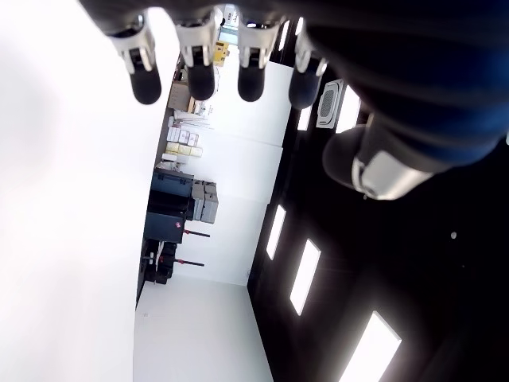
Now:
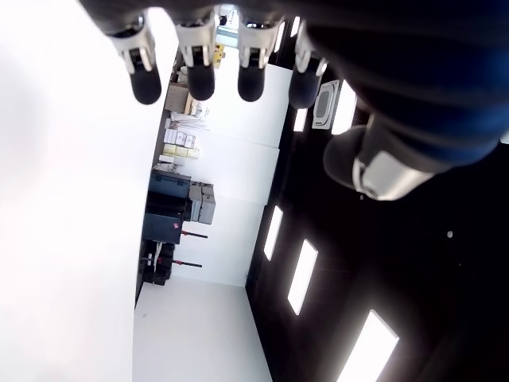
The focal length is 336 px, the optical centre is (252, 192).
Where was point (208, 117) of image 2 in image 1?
[212, 115]
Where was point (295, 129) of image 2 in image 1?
[299, 128]
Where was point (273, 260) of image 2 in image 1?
[276, 259]
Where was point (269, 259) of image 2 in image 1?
[271, 258]
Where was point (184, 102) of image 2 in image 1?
[187, 100]
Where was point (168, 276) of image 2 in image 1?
[169, 275]
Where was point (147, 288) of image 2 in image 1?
[148, 287]
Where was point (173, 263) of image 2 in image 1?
[175, 262]
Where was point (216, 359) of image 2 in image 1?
[218, 358]
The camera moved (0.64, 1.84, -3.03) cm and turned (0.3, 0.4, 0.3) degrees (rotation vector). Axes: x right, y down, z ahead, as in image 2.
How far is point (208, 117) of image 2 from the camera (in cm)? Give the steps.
In image 1: (212, 115)
Lens distortion: small
Without the rotation = (212, 115) rotated by (-0.3, -0.4, -0.3) degrees = (209, 117)
Parallax in x = 209 - 208 = 1 px, too small to triangulate
Depth: about 744.9 cm
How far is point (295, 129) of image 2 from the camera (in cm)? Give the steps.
In image 1: (299, 128)
Lens distortion: small
Without the rotation = (299, 128) rotated by (-0.3, -0.4, -0.3) degrees = (296, 130)
Parallax in x = 296 - 295 = 1 px, too small to triangulate
Depth: about 752.2 cm
